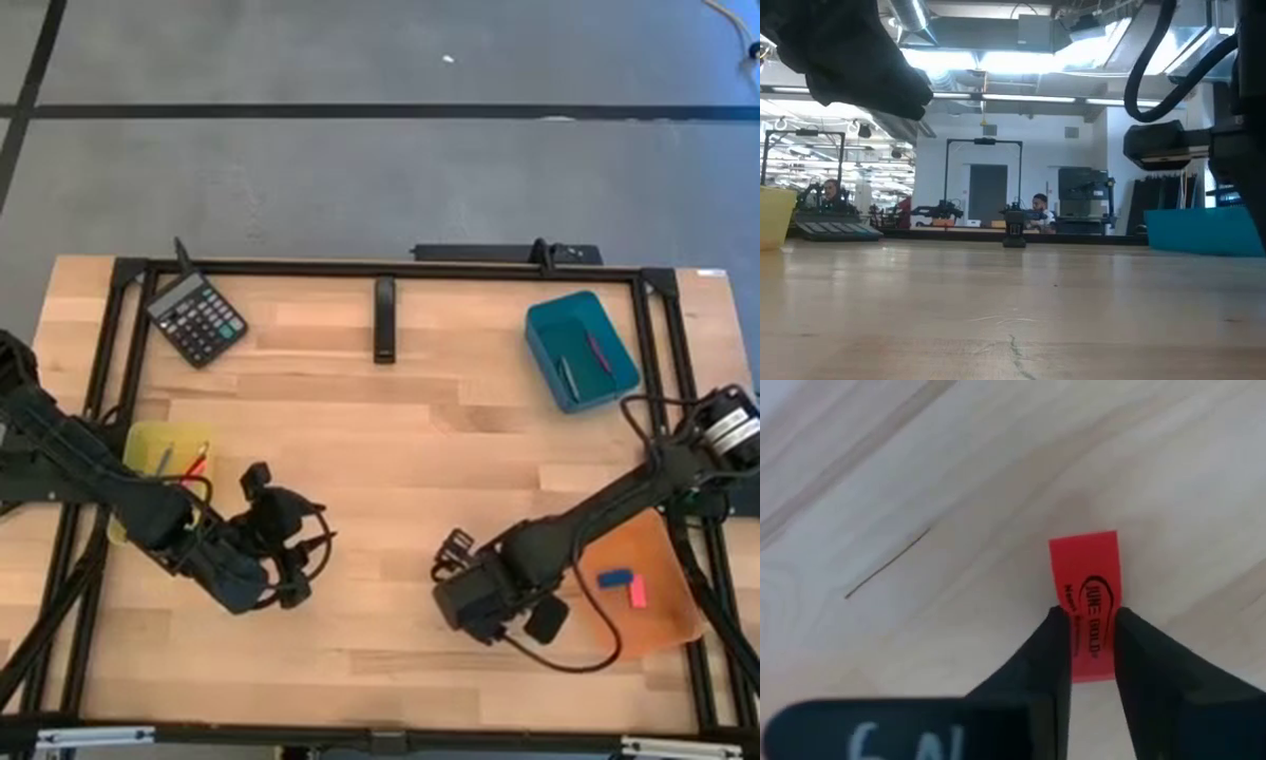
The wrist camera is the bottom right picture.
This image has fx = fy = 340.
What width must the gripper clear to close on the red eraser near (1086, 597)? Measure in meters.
0.017 metres
